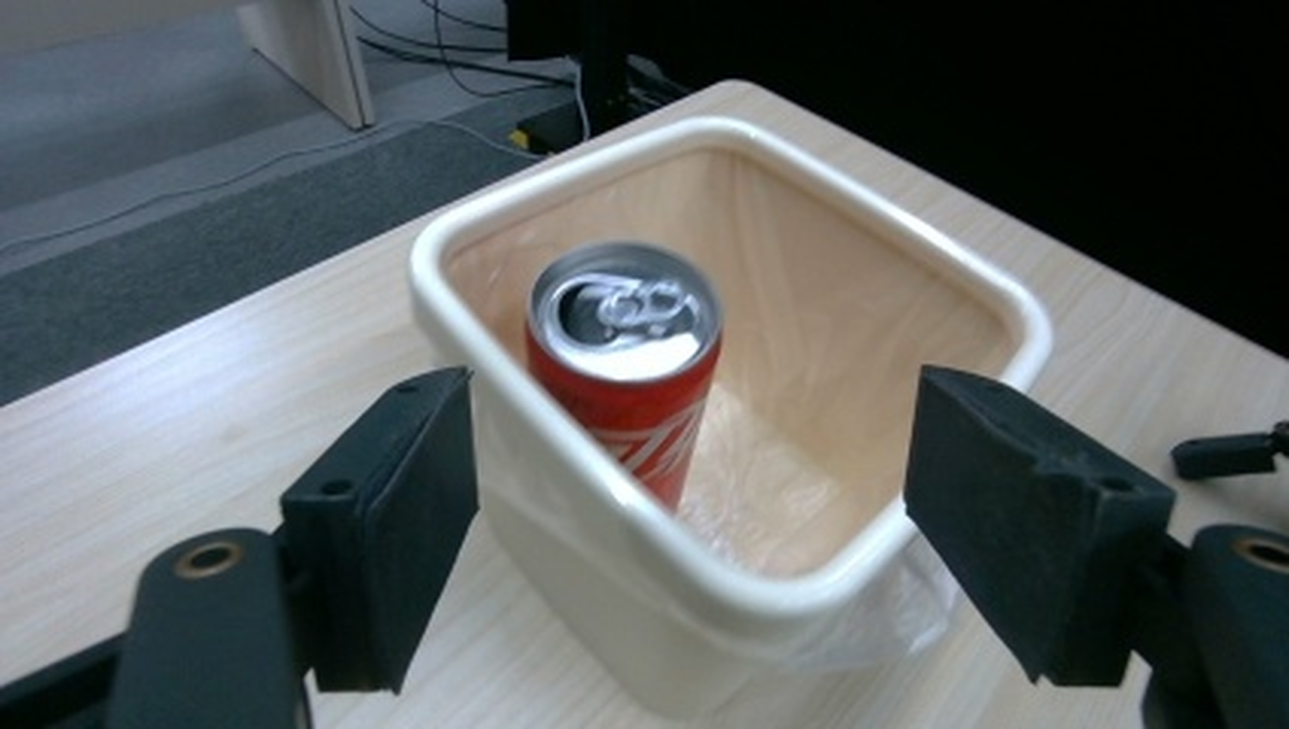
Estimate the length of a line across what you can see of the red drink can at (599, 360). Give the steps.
Real span ≈ 5.0 cm
Edge pixels: (527, 341), (706, 390)
Apparent span = √((706 − 527)² + (390 − 341)²) = 186 px
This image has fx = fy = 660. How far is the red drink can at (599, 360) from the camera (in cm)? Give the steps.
Distance from the camera = focal length × real span ÷ apparent span = 660 × 5.0 ÷ 186 = 17.7 cm
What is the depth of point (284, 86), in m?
1.666
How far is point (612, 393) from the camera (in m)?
0.170
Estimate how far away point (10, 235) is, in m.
1.247
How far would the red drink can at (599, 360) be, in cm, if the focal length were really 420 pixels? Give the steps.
Distance from the camera = focal length × real span ÷ apparent span = 420 × 5.0 ÷ 186 = 11.3 cm
